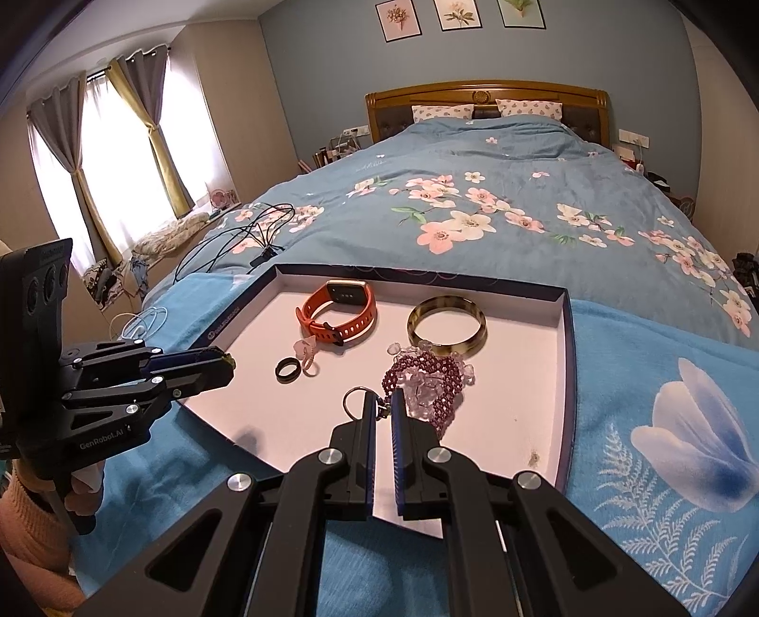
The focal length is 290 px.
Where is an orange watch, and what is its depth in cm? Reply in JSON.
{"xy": [341, 292], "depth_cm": 26.7}
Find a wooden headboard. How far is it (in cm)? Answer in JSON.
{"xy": [586, 125], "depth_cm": 116.5}
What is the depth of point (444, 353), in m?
0.201
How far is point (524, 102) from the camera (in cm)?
122.7
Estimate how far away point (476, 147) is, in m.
1.057
